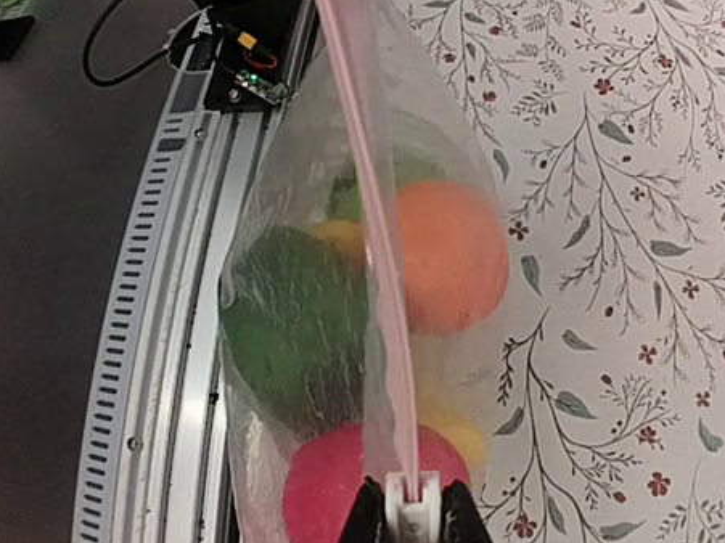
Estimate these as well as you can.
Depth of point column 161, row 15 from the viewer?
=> 55.5 cm
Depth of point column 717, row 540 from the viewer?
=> 29.1 cm
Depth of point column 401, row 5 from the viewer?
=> 49.8 cm
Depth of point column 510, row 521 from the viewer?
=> 32.7 cm
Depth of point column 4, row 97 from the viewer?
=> 56.3 cm
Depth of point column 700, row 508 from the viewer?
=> 30.3 cm
